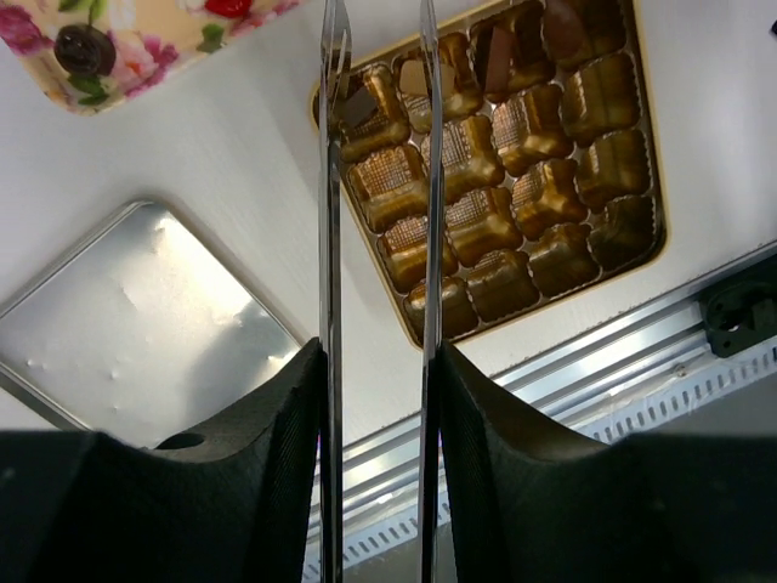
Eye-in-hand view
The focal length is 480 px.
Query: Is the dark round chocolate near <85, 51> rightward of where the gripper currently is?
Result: nope
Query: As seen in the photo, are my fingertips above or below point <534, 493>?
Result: above
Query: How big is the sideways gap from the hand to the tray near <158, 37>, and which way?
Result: 5.0 in to the left
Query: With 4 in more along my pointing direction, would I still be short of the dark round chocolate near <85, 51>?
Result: yep
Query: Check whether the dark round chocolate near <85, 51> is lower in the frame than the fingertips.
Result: nope
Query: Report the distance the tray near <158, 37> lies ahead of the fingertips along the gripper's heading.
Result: ~8.1 in
